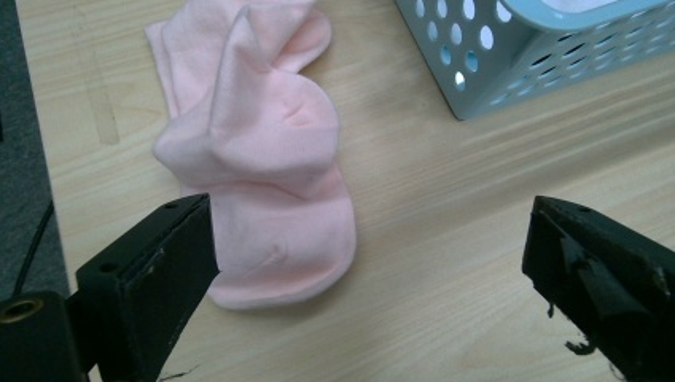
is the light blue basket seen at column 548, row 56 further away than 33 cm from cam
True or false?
false

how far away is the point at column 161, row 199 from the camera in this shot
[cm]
around 17.0 cm

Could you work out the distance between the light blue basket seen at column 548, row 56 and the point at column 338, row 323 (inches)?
around 5.6 in

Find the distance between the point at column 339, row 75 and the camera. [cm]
around 19.0 cm

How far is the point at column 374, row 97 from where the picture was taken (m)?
around 0.187 m

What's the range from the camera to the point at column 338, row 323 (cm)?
around 15.7 cm

